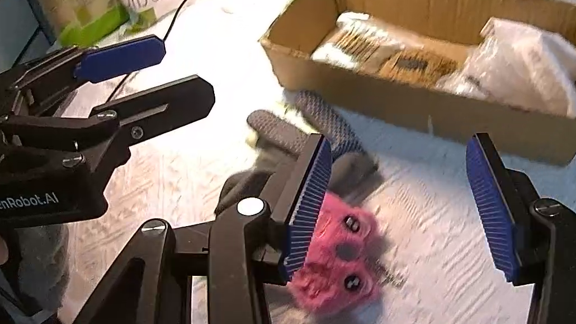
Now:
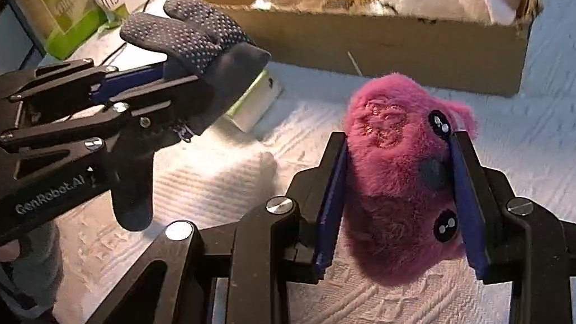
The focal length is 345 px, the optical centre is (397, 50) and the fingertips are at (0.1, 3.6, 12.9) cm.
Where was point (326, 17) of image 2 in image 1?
[415, 89]
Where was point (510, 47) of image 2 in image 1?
out of view
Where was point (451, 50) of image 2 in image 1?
[530, 131]
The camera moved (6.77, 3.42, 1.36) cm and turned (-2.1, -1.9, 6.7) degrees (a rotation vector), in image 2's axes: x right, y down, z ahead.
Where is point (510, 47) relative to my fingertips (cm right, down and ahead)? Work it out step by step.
Match in image 1: out of view, so can't triangulate
Depth by eye: about 17.8 cm
Right of the camera: about 6.1 cm
Down from the camera: about -0.2 cm
Offset = (right, down, depth) - fingertips = (6.1, -0.2, 17.8) - (0.1, 3.6, 12.9) = (6.0, -3.8, 4.9) cm
Between the fingers? no
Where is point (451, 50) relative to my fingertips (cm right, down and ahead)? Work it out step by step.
Match in image 1: (530, 131)
Lens distortion: too large to triangulate
Depth by eye: about 19.3 cm
Right of the camera = (x - centre x) * depth / focal length = (451 - 397) * 19.3 / 345 = 3.0 cm
Down from the camera = (y - centre y) * depth / focal length = (50 - 50) * 19.3 / 345 = 0.0 cm
Offset = (right, down, depth) - fingertips = (3.0, 0.0, 19.3) - (0.1, 3.6, 12.9) = (2.9, -3.6, 6.4) cm
Between the fingers? no
